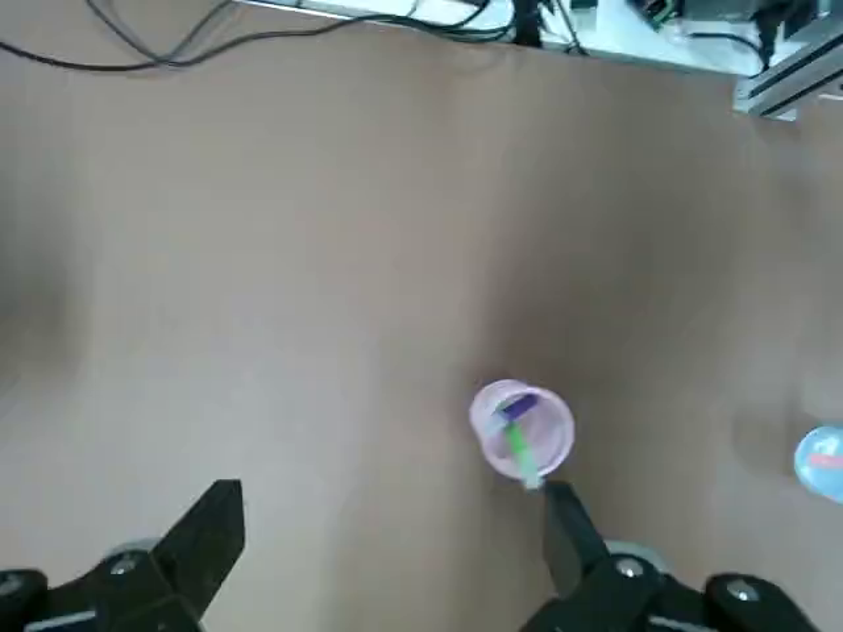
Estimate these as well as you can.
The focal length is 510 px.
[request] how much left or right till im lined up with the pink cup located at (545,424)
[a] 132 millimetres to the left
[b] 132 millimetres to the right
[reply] [b]
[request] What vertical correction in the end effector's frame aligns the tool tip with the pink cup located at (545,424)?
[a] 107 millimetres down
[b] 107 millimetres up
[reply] [a]
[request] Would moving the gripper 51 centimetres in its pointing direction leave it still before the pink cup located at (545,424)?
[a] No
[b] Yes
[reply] [a]
